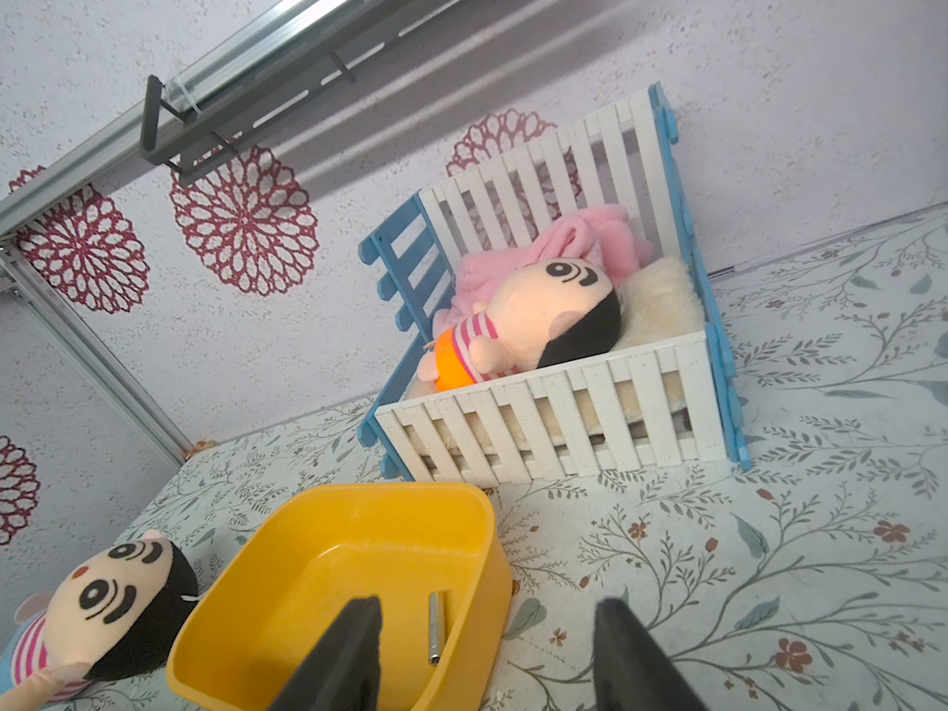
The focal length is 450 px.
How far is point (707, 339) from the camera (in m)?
0.290
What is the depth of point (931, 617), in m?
0.219
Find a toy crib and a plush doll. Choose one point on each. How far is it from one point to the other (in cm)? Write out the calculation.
Toy crib: pixel (478, 434), depth ≈ 39.0 cm
Plush doll: pixel (96, 631), depth ≈ 37.7 cm
Difference across the image ≈ 35.3 cm
Depth difference = 39.0 - 37.7 = 1.3 cm
Straight-line distance = √(difference across the image² + depth difference²) = √(35.3² + 1.3²) = 35.3 cm
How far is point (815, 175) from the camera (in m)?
0.515
